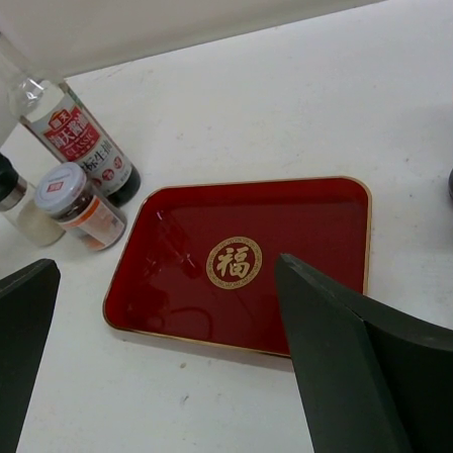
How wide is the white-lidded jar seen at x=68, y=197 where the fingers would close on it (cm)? The white-lidded jar seen at x=68, y=197: about 5.5 cm.
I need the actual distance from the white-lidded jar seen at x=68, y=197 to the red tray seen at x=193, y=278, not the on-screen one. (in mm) The distance is about 151 mm.
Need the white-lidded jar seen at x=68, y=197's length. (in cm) About 10.8 cm, I think.
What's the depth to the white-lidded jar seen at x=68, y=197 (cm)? Roughly 40.6 cm from the viewpoint.
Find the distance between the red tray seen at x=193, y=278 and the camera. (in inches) The camera is 15.3 in from the red tray seen at x=193, y=278.
